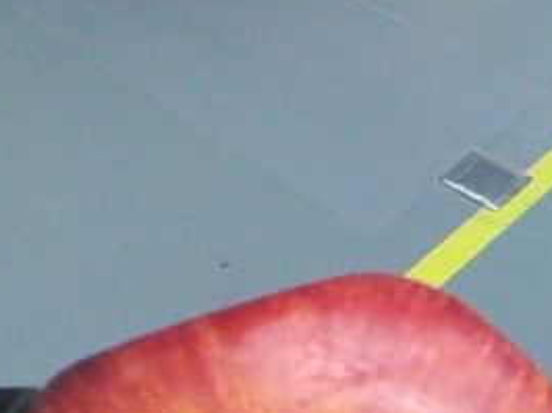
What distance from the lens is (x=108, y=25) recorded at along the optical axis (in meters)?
2.041

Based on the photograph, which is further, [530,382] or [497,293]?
[497,293]

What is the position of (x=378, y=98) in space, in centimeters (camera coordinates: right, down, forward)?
(18.8, -19.9, 187.6)

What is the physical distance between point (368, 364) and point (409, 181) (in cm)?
161.6

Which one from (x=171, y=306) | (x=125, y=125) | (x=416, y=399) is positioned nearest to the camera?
(x=416, y=399)

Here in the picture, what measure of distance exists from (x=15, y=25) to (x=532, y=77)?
1009 millimetres

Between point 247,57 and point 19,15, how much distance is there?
473mm

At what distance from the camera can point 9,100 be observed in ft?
6.098

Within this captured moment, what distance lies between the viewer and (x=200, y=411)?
0.100 metres

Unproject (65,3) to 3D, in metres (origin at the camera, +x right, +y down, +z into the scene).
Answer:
(-0.427, -0.413, 2.095)

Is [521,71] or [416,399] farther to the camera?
[521,71]

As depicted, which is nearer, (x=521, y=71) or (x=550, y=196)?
(x=550, y=196)

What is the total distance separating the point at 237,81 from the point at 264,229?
39.9 cm

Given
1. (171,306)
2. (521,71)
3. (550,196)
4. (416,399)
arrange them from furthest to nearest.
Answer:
(521,71) → (550,196) → (171,306) → (416,399)

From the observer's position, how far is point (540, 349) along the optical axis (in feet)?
4.726

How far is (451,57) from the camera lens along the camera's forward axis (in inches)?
77.89

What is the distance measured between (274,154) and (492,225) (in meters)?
0.390

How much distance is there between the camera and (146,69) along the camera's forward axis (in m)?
1.932

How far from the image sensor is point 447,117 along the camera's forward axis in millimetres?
1836

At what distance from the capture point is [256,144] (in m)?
1.773

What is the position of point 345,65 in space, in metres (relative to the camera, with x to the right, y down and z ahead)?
(0.132, -0.270, 1.951)

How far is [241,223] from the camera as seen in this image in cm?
163.0

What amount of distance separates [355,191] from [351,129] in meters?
0.167
